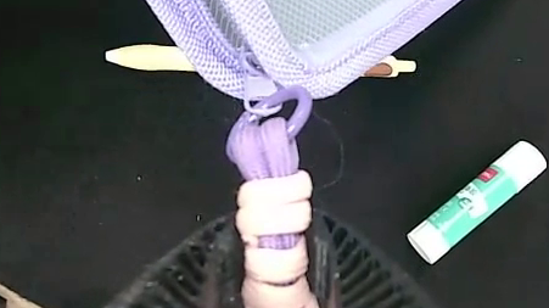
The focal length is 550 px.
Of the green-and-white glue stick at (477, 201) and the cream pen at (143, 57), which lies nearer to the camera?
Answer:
the cream pen
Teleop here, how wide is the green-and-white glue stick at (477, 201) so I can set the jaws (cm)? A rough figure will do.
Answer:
2 cm
